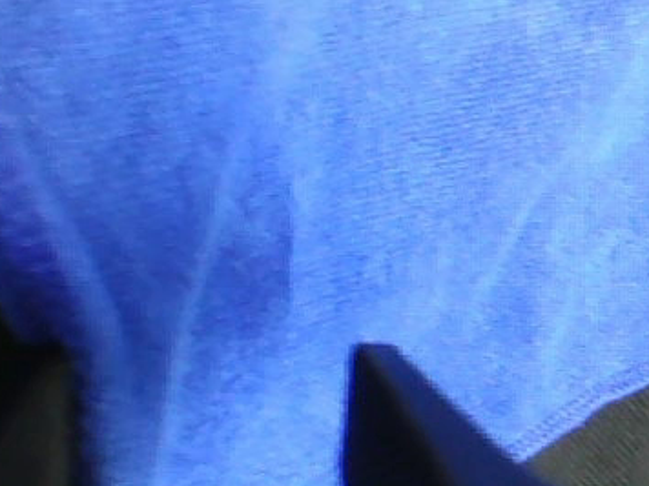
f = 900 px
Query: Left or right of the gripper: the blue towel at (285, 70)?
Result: Right
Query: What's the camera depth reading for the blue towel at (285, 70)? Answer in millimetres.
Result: Around 128 mm
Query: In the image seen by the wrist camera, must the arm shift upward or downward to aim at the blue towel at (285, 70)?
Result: Up
